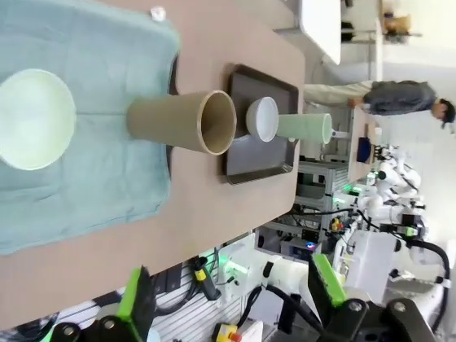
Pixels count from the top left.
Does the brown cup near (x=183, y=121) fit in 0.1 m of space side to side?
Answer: yes
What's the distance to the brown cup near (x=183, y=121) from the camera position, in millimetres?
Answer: 368 mm
